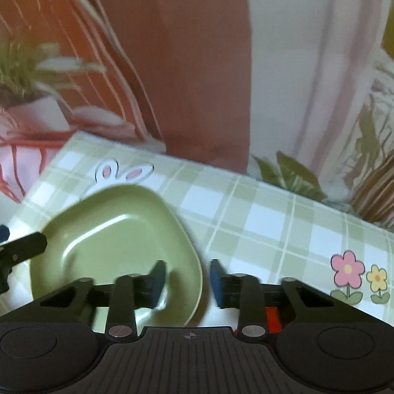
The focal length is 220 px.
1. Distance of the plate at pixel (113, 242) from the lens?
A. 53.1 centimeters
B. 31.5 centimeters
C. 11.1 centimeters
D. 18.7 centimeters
D
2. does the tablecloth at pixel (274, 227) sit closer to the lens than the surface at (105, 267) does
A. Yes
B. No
B
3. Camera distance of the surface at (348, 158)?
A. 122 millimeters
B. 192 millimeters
B
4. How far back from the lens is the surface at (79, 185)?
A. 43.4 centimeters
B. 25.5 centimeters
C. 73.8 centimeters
B
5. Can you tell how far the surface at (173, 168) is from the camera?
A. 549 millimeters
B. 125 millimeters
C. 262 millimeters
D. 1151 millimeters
C
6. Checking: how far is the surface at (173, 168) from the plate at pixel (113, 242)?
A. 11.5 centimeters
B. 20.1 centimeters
A
